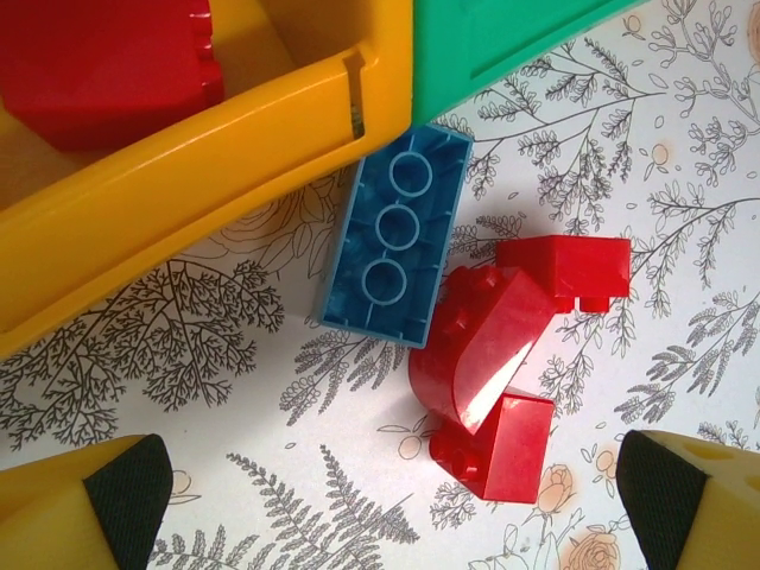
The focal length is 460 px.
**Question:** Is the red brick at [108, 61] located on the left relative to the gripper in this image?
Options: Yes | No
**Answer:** Yes

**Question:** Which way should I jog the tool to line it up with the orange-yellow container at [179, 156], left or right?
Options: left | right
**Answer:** left

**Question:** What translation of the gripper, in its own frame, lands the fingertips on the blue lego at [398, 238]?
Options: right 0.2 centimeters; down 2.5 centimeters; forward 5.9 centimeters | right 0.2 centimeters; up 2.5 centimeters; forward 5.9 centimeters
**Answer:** right 0.2 centimeters; up 2.5 centimeters; forward 5.9 centimeters

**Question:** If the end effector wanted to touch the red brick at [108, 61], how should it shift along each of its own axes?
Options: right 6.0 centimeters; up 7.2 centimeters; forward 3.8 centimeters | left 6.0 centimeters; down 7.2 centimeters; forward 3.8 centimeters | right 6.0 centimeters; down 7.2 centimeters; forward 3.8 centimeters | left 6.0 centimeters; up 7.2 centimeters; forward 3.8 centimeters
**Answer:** left 6.0 centimeters; up 7.2 centimeters; forward 3.8 centimeters

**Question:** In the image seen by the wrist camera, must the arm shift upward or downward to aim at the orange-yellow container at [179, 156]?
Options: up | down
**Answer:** up

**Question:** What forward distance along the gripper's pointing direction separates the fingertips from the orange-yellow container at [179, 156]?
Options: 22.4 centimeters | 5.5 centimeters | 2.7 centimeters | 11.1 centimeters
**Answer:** 2.7 centimeters

